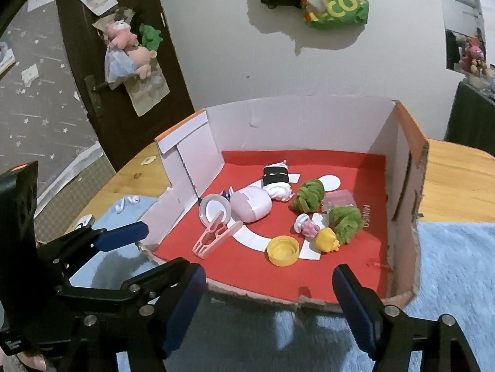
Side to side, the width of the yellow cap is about 0.033 m.
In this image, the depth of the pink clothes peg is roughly 0.228 m.
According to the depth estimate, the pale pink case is 0.234 m from the camera.
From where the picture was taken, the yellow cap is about 0.203 m away.
